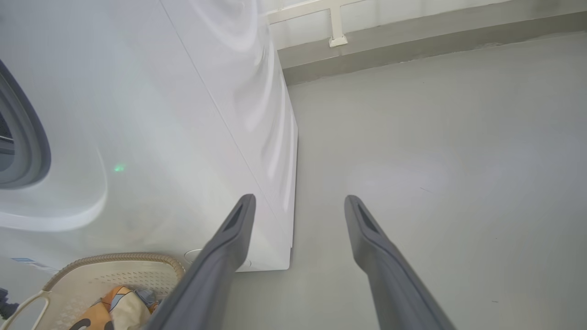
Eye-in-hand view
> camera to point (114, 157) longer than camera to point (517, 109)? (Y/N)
N.
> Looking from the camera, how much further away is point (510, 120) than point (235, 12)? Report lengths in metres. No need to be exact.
0.25
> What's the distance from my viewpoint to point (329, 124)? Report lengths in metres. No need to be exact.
0.72
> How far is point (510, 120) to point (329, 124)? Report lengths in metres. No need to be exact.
0.47
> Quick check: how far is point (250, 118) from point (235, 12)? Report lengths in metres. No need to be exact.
0.14
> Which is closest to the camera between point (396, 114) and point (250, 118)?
point (250, 118)
